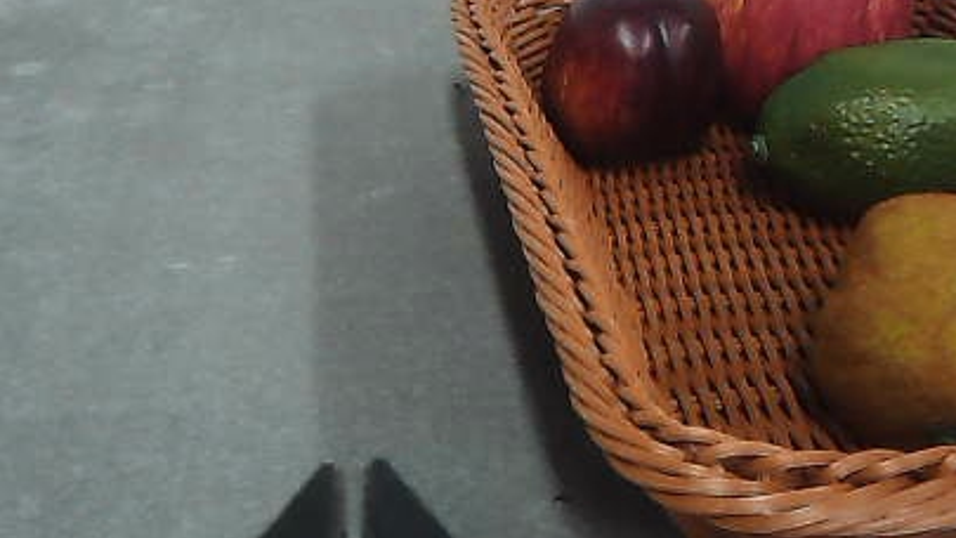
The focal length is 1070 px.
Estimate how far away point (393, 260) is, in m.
0.366
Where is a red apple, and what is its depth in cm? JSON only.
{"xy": [813, 1], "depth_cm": 35.7}
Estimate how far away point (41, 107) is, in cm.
48.7
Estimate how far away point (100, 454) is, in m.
0.297
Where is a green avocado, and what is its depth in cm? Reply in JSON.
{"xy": [893, 121], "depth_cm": 31.8}
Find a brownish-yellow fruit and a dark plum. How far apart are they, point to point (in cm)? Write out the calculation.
Brownish-yellow fruit: pixel (943, 319), depth ≈ 24.1 cm
Dark plum: pixel (636, 67), depth ≈ 35.4 cm
Offset in the image plane ≈ 8.4 cm
Depth offset = 35.4 − 24.1 = 11.3 cm
Straight-line distance = √(offset in the image plane² + depth offset²) = √(8.4² + 11.3²) = 14.1 cm
